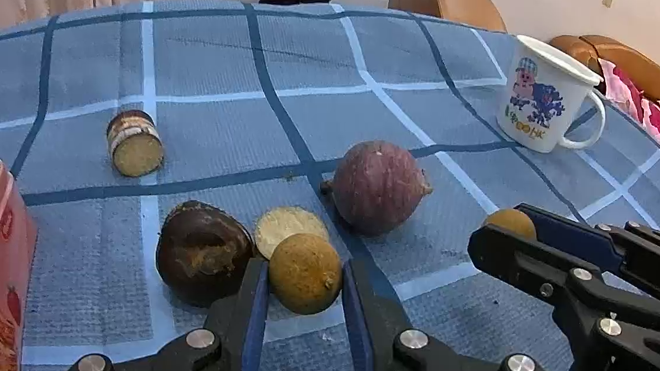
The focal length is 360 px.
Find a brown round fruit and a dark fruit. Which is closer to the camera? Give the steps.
Brown round fruit: pixel (306, 264), depth ≈ 11.2 cm
Dark fruit: pixel (205, 250), depth ≈ 14.5 cm
Compare the depths: 11.2 < 14.5
Closer: brown round fruit
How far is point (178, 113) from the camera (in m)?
0.267
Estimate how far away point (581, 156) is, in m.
0.311
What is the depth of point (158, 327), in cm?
13.9
